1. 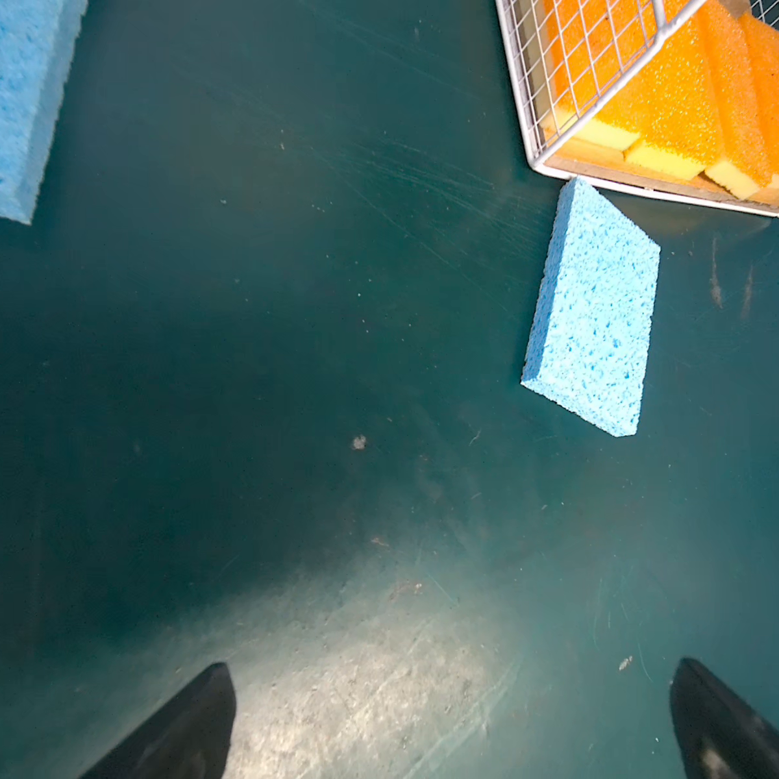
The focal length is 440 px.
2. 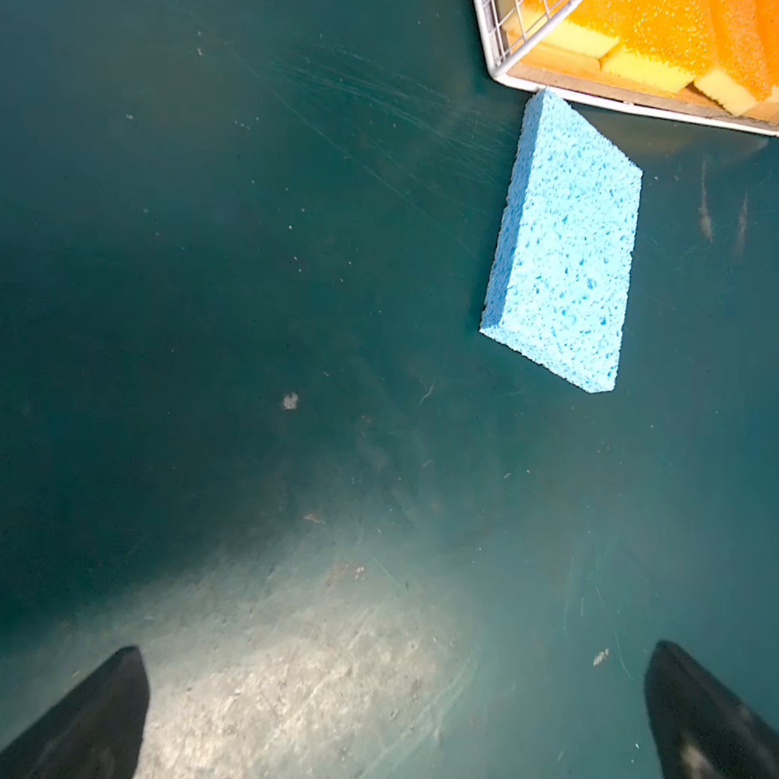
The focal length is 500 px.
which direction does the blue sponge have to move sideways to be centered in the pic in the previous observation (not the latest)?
Left.

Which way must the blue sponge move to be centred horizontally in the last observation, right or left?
Left.

